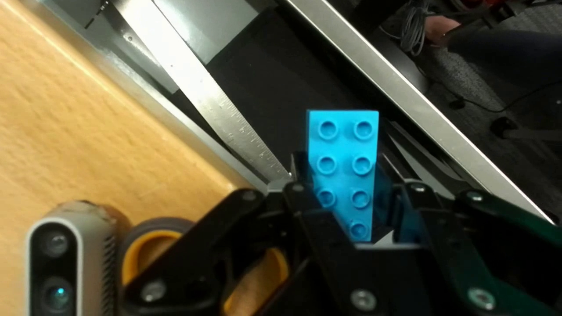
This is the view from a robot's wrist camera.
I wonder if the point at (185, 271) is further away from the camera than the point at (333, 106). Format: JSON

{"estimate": false}

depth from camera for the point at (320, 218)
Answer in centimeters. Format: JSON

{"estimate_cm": 9.8}

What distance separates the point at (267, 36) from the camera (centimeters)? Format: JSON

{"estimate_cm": 28.5}

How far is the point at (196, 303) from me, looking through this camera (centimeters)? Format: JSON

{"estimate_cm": 8.2}

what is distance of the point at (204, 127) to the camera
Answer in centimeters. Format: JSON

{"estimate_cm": 29.0}

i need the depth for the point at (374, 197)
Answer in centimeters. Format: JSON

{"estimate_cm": 16.1}

